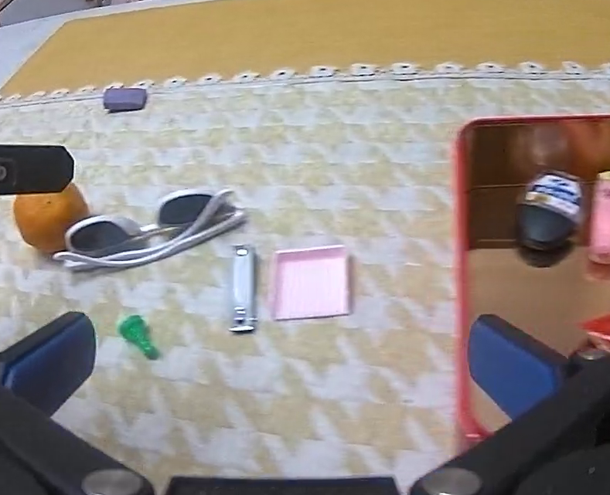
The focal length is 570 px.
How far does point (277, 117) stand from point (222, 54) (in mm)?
134

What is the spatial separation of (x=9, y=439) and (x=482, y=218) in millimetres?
305

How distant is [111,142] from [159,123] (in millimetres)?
45

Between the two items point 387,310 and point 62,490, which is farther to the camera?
point 387,310

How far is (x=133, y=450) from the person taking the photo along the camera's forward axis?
279 mm

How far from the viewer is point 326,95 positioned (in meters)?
0.454

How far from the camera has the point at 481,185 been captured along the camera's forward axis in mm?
337

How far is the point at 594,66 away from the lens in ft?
1.357

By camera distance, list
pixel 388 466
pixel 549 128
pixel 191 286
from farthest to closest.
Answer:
pixel 191 286, pixel 549 128, pixel 388 466

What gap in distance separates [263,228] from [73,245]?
4.97 inches

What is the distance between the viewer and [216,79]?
500 millimetres

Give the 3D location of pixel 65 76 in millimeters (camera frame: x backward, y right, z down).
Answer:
(-575, -264, -185)

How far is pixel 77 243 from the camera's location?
357 millimetres

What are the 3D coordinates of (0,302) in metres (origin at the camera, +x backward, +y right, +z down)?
(-0.367, -0.214, 0.043)

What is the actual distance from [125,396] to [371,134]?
0.805ft

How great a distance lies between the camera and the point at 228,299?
0.337 m

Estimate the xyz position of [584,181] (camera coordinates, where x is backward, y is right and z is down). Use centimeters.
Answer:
(-32.1, 17.0, -3.7)

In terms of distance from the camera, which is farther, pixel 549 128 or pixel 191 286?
pixel 191 286

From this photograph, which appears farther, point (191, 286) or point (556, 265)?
point (191, 286)

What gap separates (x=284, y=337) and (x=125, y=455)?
10.7 cm

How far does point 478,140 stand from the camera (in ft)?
1.017

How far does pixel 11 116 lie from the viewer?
542 millimetres

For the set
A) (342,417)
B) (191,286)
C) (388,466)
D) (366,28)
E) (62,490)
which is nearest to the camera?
(62,490)
